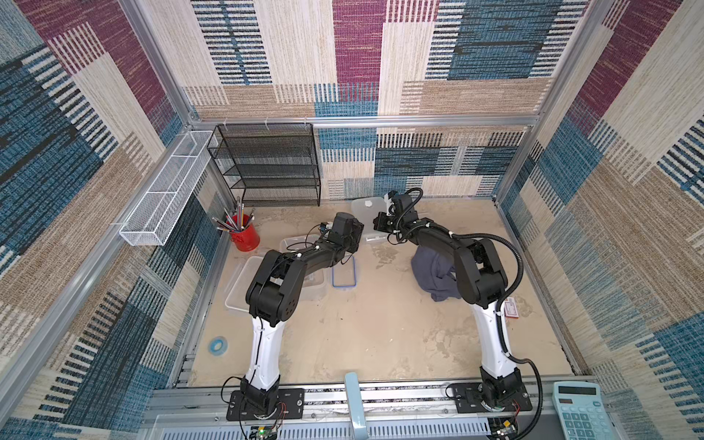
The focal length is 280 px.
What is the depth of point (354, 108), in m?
0.937
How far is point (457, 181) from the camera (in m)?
1.204
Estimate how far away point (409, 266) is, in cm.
101.4
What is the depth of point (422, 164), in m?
1.134
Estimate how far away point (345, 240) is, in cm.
86.3
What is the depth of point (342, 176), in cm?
116.8
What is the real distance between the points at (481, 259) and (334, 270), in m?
0.513
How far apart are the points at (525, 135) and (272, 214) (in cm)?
103.6
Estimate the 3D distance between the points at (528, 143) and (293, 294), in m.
0.990
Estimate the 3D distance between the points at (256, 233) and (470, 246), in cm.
82.1
